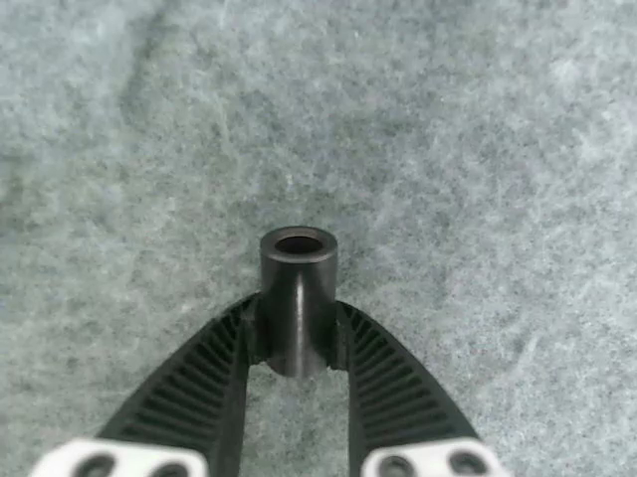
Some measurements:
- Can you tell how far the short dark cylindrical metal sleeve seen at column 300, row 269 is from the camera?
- roughly 0.105 m
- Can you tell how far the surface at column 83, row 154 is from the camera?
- roughly 0.125 m
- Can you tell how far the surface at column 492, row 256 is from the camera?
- roughly 0.137 m
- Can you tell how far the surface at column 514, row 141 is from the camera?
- roughly 0.134 m
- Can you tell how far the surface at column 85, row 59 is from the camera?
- roughly 0.123 m
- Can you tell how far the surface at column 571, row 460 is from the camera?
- roughly 0.145 m
